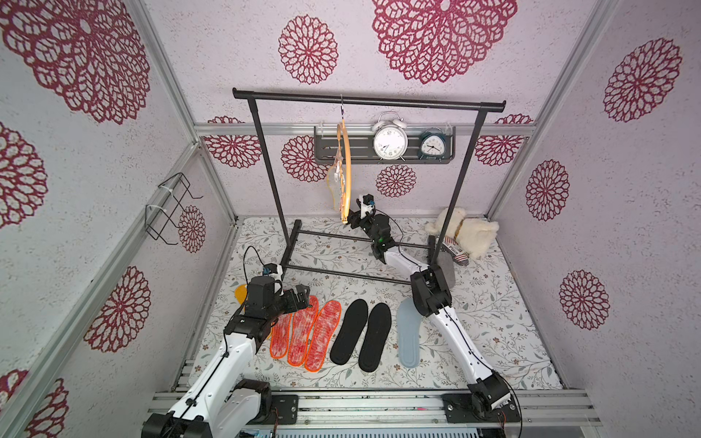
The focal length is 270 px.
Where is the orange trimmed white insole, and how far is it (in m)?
(325, 323), 0.914 m
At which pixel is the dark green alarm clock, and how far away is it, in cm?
(433, 143), 91.7 cm
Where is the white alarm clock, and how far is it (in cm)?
(390, 142), 88.8 cm
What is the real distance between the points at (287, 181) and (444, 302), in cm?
76.6
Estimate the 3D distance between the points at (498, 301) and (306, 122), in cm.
92.9
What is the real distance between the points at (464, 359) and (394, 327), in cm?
25.5
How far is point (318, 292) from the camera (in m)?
0.995
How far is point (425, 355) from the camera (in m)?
0.853
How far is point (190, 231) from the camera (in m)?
0.967
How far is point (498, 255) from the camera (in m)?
1.103
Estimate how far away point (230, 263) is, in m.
1.087
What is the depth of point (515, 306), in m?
0.962
